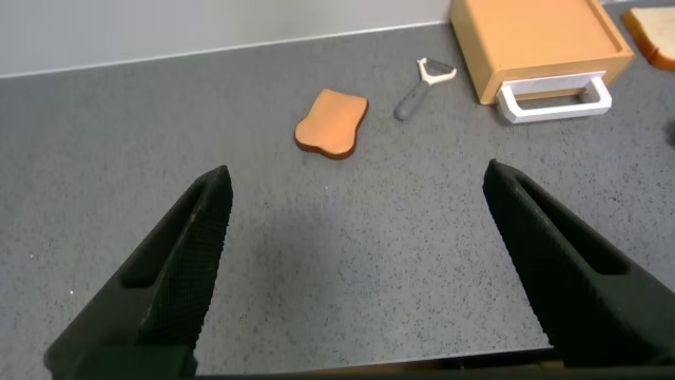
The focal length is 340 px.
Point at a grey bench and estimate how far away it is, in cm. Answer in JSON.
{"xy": [348, 276], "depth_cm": 44.1}
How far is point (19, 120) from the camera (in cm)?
60.8
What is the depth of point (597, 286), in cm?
7.0
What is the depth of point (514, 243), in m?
0.101
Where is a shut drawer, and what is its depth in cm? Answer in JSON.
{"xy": [540, 42], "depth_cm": 49.7}
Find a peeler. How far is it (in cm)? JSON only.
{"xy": [423, 87], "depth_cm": 55.4}
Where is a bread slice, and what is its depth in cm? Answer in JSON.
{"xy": [331, 122], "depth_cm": 52.6}
